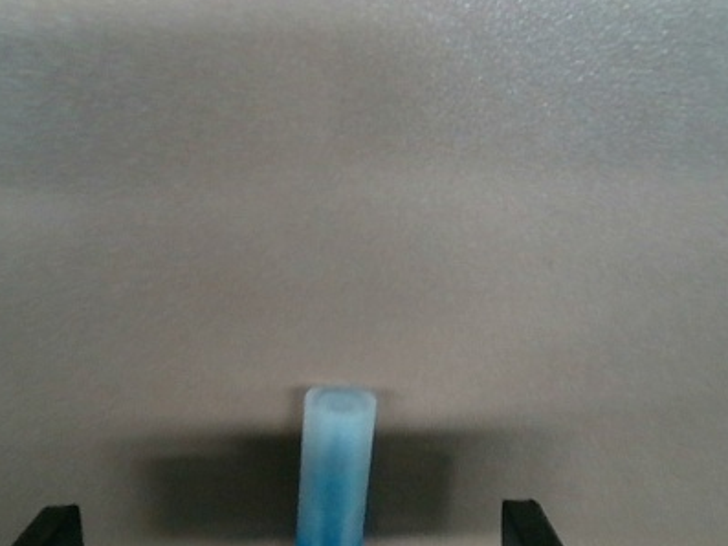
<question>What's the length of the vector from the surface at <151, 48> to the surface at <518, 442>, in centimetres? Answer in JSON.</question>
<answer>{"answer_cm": 11.7}</answer>
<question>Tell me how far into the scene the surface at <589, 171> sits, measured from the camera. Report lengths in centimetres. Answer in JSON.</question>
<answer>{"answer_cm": 14.7}</answer>
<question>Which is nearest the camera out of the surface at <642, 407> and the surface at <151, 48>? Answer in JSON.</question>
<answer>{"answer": "surface at <151, 48>"}</answer>
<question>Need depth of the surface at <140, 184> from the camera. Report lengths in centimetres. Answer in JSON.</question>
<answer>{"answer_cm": 14.3}</answer>
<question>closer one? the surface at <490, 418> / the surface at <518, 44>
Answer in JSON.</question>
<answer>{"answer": "surface at <518, 44>"}</answer>
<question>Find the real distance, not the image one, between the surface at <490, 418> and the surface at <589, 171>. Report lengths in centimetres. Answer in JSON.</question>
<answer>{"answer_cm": 5.9}</answer>
